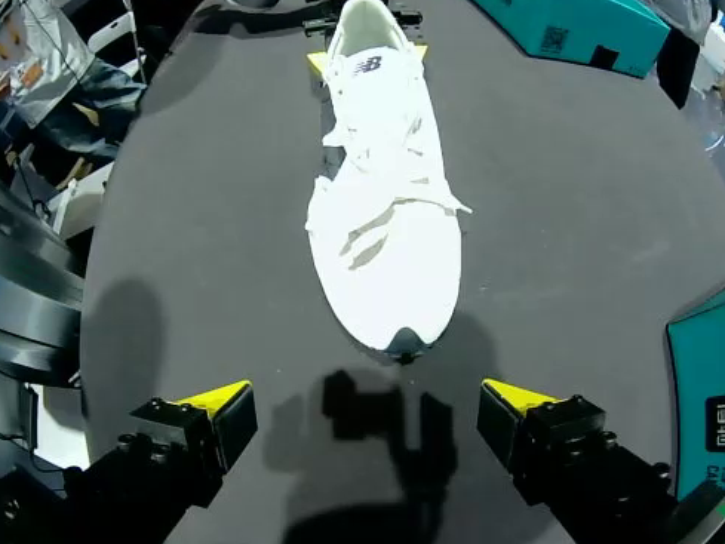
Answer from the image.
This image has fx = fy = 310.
- pixel (153, 335) range from camera (inches): 9.4
- the shoe seen at (383, 200) z distance from camera (inches): 6.6
- pixel (146, 255) behind pixel (202, 445) (depth) (inches): 7.8
- further back: pixel (365, 506) or pixel (616, 159): pixel (616, 159)
- 3D distance between the shoe seen at (383, 200) and pixel (457, 177) (inches): 5.2
- depth at pixel (316, 322) (inches): 9.1
